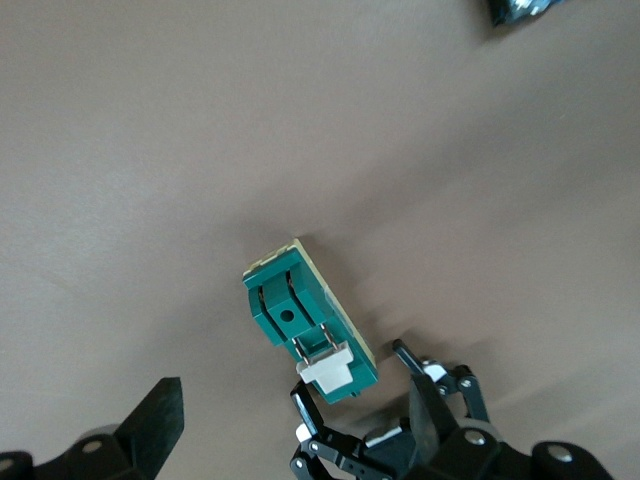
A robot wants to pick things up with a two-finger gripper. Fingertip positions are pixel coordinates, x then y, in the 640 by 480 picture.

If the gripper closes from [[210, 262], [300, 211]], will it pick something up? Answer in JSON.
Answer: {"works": false, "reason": "misses"}

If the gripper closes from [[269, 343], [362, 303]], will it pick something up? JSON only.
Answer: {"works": true}

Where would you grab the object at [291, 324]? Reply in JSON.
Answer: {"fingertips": [[274, 347], [359, 304]]}

